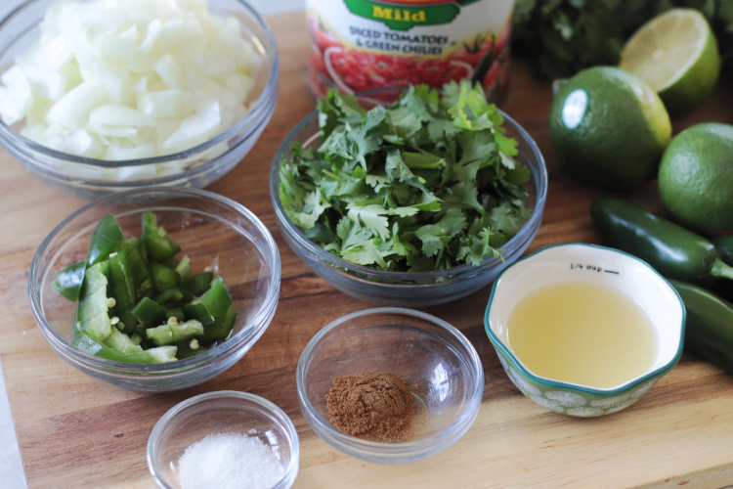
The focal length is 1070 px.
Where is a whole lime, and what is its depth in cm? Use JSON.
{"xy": [608, 127], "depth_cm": 46.8}
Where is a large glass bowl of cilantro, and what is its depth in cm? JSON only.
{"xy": [409, 194], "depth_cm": 42.5}
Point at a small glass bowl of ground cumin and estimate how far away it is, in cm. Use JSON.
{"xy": [390, 385], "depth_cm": 41.2}
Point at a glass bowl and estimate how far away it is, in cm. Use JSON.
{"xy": [409, 281], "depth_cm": 42.0}
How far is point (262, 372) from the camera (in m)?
0.427
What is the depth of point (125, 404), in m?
0.415
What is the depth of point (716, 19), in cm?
54.8
